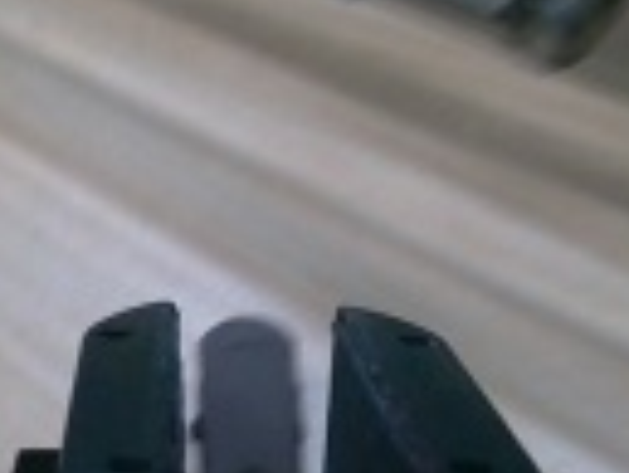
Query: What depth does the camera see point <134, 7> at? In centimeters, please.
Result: 19.4 centimeters or so.
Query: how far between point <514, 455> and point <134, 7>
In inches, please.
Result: 5.4 inches
